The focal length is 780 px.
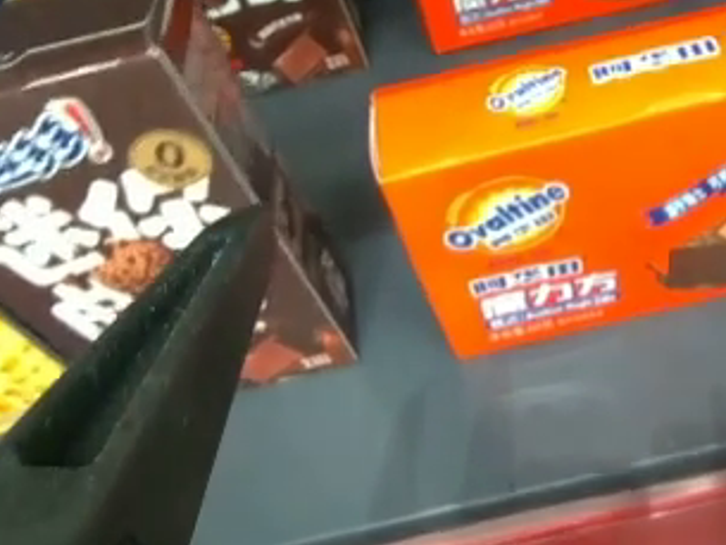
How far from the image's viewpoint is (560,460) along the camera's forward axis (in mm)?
260

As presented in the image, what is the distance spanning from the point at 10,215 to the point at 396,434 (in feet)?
0.46

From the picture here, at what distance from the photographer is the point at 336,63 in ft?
1.37

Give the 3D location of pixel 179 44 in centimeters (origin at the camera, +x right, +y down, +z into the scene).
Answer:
(-4.3, -5.6, 20.6)

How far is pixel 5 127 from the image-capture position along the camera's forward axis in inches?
8.20

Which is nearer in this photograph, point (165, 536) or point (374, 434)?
point (165, 536)

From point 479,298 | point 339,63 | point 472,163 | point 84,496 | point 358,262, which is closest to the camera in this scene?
point 84,496

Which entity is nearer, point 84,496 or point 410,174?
point 84,496

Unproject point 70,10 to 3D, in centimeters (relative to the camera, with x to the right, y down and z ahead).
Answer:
(-7.2, -6.6, 21.6)

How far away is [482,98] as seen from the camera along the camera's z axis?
0.739 feet

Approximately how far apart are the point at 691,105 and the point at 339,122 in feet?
0.73

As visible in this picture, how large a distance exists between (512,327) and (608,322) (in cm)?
3.7

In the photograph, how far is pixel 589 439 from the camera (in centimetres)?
26.1

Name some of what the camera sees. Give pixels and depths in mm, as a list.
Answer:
- orange cake box (696, 155): 217 mm
- brown cookie box (89, 179): 222 mm

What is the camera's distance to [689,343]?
0.27 m

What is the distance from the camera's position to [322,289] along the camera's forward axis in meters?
0.28

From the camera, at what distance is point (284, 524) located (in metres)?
0.28

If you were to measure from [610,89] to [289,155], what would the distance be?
0.694 feet
